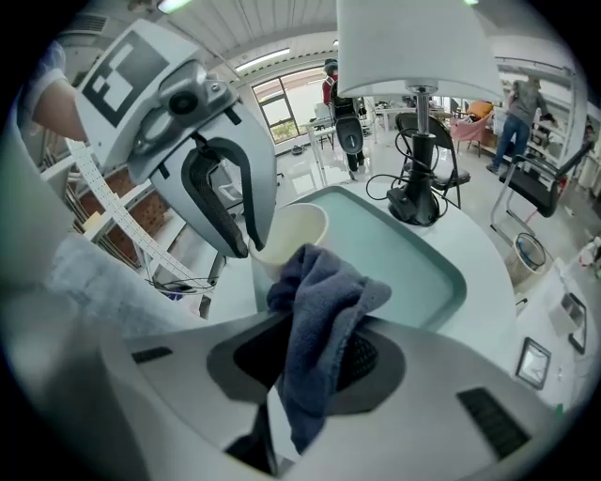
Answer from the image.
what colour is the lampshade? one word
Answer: White
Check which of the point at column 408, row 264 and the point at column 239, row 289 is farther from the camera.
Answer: Out of the point at column 408, row 264 and the point at column 239, row 289, the one further from the camera is the point at column 239, row 289.
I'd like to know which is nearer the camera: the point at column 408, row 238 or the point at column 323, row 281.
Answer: Of the point at column 323, row 281 and the point at column 408, row 238, the one nearer the lens is the point at column 323, row 281.
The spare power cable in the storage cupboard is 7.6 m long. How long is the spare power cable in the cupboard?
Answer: The spare power cable is 7.6 m long.
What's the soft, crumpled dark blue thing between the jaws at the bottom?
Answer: It's a cloth, like a small towel.
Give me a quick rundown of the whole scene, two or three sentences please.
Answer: A gripper is holding a piece of fabric over a round white table, with another gripper reaching in from the left. A tray, a pale cup and a table lamp are on the table. Behind it is a bright workspace with chairs, desks, windows and a couple of people standing around.
